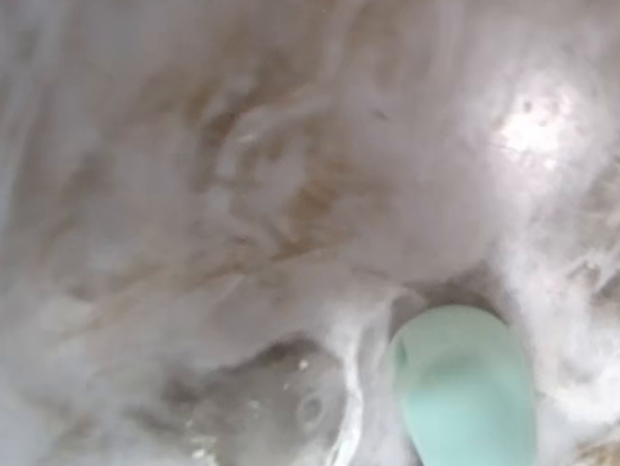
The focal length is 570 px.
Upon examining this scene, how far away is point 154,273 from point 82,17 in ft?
0.108

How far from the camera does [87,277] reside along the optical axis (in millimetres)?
89

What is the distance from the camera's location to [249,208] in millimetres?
81

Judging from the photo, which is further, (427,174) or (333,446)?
(333,446)

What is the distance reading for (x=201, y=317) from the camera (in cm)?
9.2

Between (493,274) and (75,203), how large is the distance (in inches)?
2.28

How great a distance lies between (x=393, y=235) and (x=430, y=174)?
0.011 m

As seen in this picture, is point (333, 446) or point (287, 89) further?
point (333, 446)

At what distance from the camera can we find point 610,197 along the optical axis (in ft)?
0.254

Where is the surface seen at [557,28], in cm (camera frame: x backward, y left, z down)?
(-6.5, -3.1, -2.4)

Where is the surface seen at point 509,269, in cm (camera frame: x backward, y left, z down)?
(-8.5, -3.1, 0.5)

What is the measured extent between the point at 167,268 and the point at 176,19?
0.108 feet

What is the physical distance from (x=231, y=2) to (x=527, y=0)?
1.35 inches

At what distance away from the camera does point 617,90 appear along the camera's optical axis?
0.068 metres

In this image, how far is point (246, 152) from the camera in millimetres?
77

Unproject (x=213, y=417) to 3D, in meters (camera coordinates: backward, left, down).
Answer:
(-0.104, 0.015, 0.029)

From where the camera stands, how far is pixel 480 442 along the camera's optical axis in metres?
0.085

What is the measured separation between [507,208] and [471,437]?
1.30 inches

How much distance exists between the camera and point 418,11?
0.215 ft

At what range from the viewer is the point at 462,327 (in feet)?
0.285

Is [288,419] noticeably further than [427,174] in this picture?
Yes
